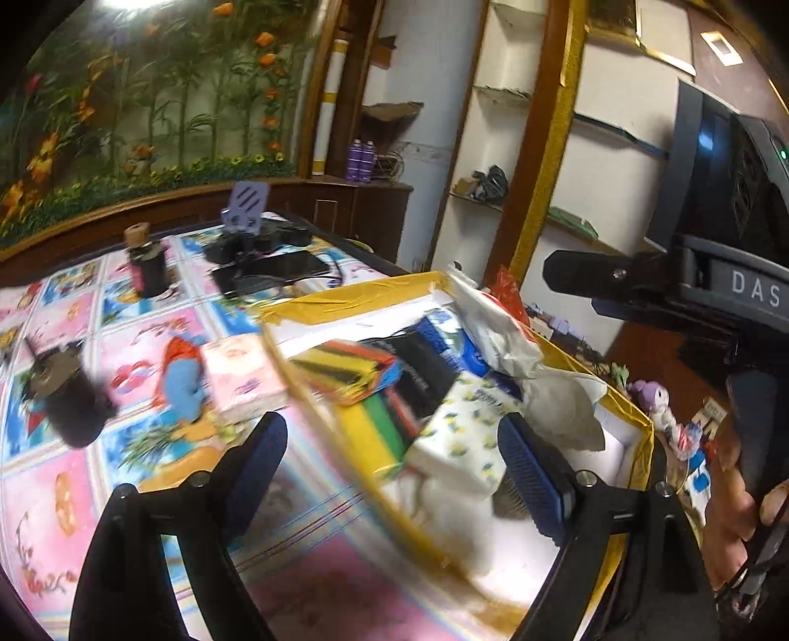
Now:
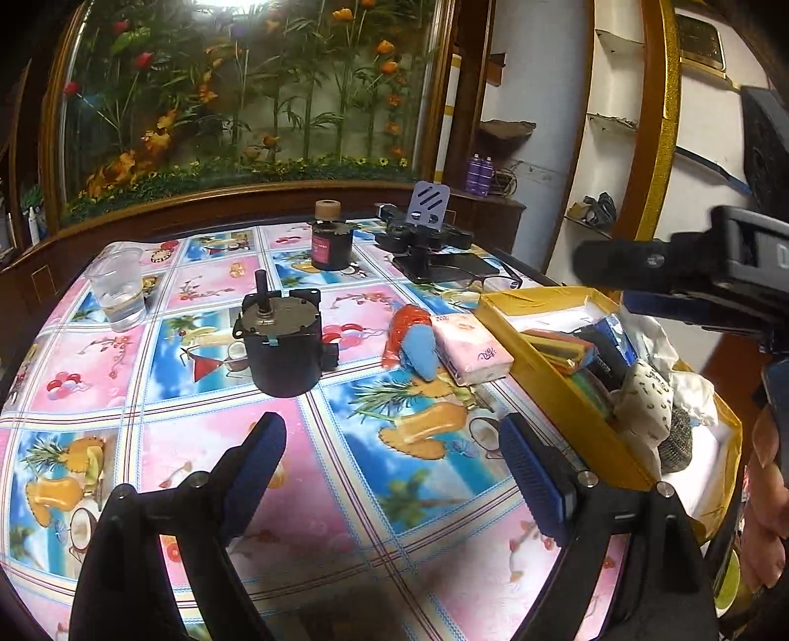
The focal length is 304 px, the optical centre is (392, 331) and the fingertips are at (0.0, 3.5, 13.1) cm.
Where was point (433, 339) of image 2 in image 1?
[197, 374]
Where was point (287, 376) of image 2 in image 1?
[77, 428]
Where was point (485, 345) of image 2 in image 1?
[250, 375]
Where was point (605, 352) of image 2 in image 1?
[422, 363]
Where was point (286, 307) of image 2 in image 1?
[59, 364]
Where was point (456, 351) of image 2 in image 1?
[216, 386]
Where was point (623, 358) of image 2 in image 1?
[455, 365]
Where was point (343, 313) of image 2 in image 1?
[139, 348]
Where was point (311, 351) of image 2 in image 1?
[85, 404]
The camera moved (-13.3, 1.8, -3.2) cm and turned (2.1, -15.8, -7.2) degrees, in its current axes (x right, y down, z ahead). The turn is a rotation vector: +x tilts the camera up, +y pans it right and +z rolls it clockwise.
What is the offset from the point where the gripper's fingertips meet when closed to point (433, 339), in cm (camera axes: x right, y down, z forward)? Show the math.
Same point in image 1: (197, 374)
Lens distortion: too large to triangulate
Depth ≈ 25.8 cm
Right of the camera = (x - centre x) * depth / focal length = (433 - 392) * 25.8 / 304 = 3.5 cm
Down from the camera = (y - centre y) * depth / focal length = (339 - 331) * 25.8 / 304 = 0.7 cm
Offset = (right, down, depth) - fingertips = (3.5, 0.7, 25.8) - (0.0, 3.5, 13.1) = (3.5, -2.8, 12.7) cm
Between the fingers? no
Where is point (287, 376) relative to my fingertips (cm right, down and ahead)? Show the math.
Same point in image 1: (77, 428)
Lens distortion: too large to triangulate
Depth ≈ 20.5 cm
Right of the camera ≈ -7.5 cm
Down from the camera ≈ 3.2 cm
Offset = (right, down, depth) - fingertips = (-7.5, 3.2, 20.5) - (0.0, 3.5, 13.1) = (-7.5, -0.3, 7.4) cm
Between the fingers? no
